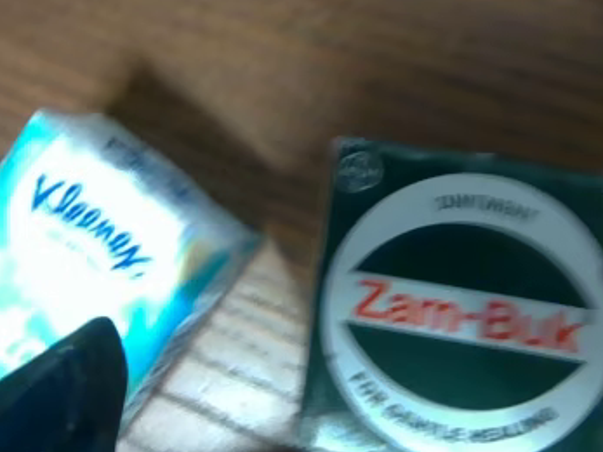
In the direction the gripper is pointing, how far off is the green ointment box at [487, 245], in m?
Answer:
0.016 m along the approach axis.
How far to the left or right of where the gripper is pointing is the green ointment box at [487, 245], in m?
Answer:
Close to 0.024 m right.
